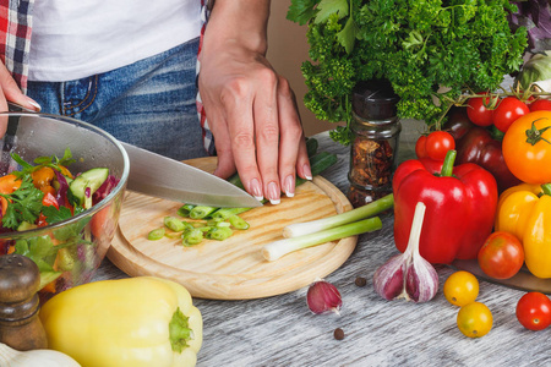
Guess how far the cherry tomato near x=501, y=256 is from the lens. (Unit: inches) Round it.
30 inches
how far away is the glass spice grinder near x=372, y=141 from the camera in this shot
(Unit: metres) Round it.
0.84 metres
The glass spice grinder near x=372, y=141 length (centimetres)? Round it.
10 centimetres
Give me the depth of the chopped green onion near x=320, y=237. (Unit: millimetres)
816 millimetres
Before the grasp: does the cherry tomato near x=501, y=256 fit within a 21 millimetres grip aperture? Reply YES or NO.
NO
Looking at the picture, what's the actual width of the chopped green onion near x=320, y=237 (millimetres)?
10 millimetres
